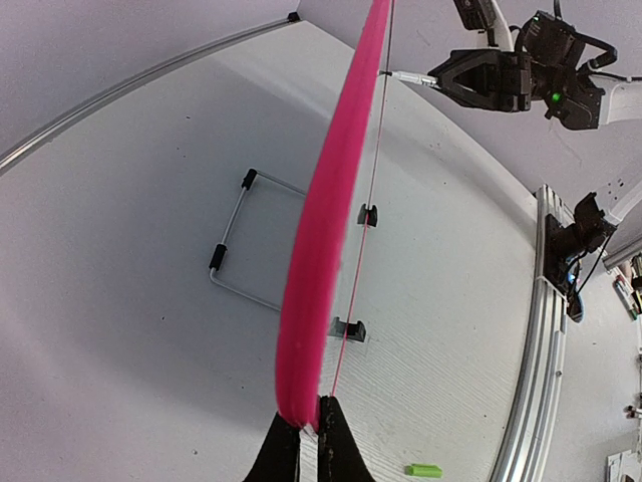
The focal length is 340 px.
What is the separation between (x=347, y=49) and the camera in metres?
0.700

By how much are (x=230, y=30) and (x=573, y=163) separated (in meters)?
0.807

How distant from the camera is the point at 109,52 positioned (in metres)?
0.380

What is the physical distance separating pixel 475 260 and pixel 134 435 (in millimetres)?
505

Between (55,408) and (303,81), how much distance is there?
1.944 ft

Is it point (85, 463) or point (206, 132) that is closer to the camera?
point (85, 463)

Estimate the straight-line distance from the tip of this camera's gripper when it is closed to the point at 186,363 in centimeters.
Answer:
23.5

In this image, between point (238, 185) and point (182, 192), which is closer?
point (182, 192)

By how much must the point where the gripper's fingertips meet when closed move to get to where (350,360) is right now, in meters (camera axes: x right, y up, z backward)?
(0.040, -0.081, -0.249)

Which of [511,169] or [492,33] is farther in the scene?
[511,169]

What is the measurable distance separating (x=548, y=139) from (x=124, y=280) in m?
0.828

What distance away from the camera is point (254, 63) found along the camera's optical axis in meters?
0.550

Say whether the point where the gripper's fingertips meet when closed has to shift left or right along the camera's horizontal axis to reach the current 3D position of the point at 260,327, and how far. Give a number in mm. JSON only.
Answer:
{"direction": "left", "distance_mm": 53}

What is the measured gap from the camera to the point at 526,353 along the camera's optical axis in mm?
437

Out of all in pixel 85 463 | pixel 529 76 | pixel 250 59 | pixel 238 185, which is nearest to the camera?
pixel 85 463

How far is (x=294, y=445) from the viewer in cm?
6.7

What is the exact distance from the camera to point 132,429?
23.7 cm

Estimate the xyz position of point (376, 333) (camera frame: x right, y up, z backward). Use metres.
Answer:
(0.072, -0.112, -0.371)

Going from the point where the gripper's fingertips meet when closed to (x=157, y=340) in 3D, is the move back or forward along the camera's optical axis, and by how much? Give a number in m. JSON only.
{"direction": "forward", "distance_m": 0.193}

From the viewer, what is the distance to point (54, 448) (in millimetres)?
197

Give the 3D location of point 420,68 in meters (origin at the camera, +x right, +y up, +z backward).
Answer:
(0.242, 0.371, -0.676)

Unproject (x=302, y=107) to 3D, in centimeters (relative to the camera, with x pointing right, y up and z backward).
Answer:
(-1.6, 20.5, -52.7)

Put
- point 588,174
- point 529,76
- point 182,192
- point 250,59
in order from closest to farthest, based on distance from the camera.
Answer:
point 529,76, point 182,192, point 250,59, point 588,174

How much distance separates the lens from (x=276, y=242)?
385 mm

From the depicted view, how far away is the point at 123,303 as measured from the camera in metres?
0.290

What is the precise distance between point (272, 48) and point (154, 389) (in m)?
0.610

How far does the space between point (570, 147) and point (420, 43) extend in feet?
1.352
